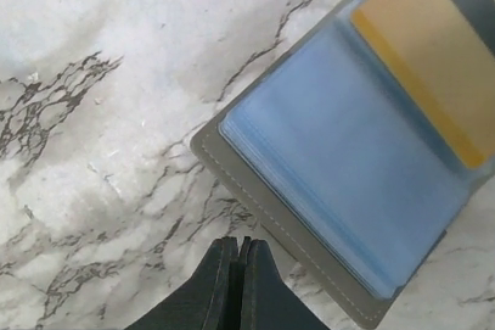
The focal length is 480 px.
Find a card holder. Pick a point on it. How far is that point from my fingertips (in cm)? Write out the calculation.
Where the fingertips would meet: at (242, 251), depth ≈ 14.9 cm
Card holder: at (359, 145), depth ≈ 20.1 cm
Ahead = object depth − fingertip depth = 20.1 − 14.9 = 5.2 cm
Right of the fingertips ≈ 4.7 cm
Down from the fingertips ≈ -3.8 cm
Distance = √(ahead² + right² + down²) = √(5.2² + 4.7² + (-3.8)²) = 8.0 cm
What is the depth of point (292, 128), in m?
0.20
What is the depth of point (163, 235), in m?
0.22
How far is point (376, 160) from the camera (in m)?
0.20
